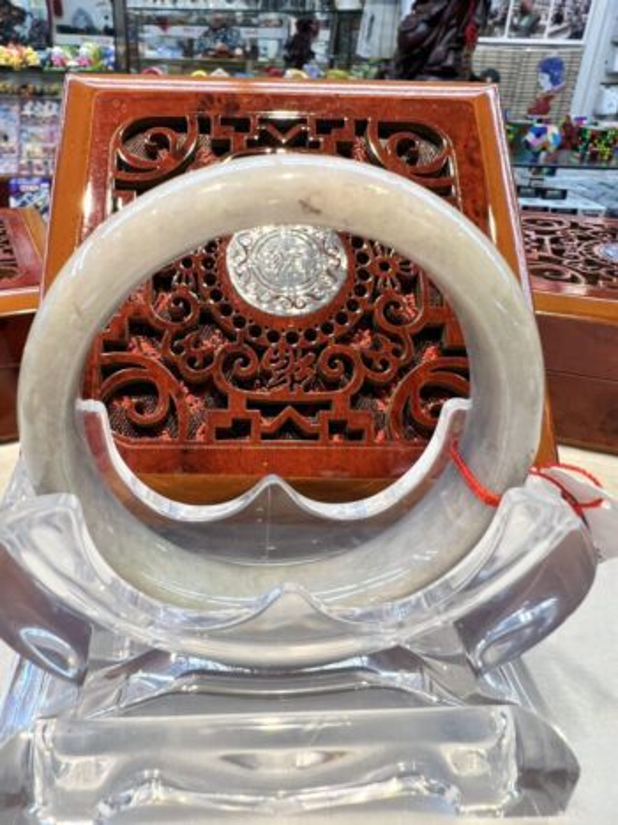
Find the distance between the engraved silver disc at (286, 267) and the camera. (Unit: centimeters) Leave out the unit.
23.1
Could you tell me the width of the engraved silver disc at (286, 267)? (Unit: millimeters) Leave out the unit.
24
